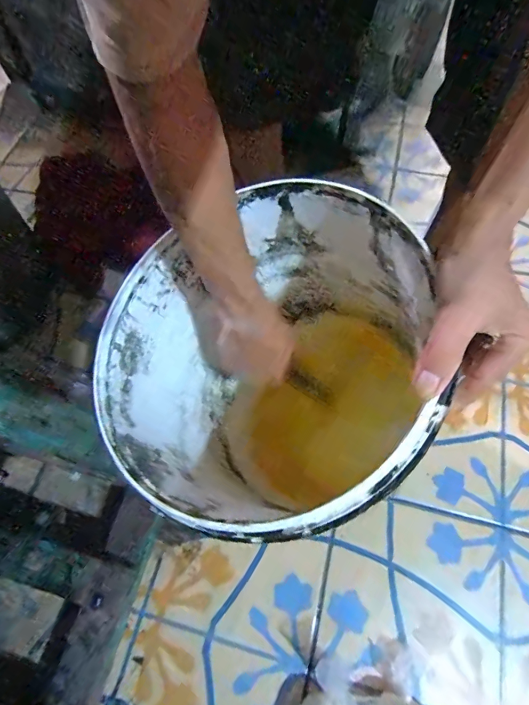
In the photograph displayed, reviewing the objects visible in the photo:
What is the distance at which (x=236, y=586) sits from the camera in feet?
1.954

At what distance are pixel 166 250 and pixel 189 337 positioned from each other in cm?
12.3

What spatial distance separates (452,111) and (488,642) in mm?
712

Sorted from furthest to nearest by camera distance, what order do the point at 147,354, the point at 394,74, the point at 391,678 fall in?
the point at 394,74 → the point at 391,678 → the point at 147,354

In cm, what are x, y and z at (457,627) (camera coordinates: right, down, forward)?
(26.9, 38.4, 55.3)

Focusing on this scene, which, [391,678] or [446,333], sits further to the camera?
[391,678]

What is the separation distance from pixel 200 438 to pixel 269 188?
11.92 inches

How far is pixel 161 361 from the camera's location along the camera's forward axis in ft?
1.499

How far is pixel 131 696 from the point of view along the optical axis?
530 millimetres

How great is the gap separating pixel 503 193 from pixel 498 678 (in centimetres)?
62.5

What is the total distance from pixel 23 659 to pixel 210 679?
25.1cm

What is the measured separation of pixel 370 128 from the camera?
1026 mm

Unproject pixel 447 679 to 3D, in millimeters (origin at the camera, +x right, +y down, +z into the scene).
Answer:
(242, 432, 524)

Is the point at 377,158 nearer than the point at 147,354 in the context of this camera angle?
No

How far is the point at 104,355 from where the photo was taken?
1.244 feet

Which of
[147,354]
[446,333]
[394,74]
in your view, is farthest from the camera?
[394,74]

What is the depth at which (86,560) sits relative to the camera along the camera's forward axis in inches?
19.16

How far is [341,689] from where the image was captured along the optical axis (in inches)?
20.46

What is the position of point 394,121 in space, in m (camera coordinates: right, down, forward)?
(0.333, -0.589, 1.013)

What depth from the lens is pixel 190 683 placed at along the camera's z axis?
1.765ft

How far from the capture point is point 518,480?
0.640 m

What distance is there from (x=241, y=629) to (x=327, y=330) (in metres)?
0.458

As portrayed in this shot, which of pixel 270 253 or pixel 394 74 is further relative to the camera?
pixel 394 74
